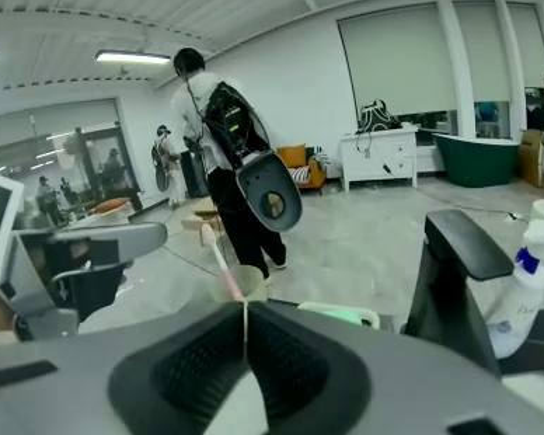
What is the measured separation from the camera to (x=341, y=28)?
254.2 centimetres

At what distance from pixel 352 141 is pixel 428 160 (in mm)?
1266

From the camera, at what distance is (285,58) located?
297.1cm

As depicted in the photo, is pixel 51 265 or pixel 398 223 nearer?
pixel 51 265

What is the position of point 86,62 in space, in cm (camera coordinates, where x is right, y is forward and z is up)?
(-289.0, 206.1, 244.2)

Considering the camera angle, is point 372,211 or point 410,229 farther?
point 372,211

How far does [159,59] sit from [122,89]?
1820mm

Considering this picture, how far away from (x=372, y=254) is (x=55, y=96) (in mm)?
5167

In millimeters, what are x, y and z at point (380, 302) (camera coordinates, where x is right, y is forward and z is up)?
(671, 1227, -523)

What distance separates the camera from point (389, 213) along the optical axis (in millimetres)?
2194

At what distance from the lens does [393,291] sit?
50.52 inches

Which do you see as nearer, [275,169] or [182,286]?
[275,169]

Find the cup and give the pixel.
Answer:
(244,291)

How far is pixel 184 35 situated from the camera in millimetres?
2414

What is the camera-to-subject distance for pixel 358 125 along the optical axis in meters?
3.096

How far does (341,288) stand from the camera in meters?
1.405

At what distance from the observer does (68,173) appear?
2787mm

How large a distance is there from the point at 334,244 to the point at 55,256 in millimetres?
1931
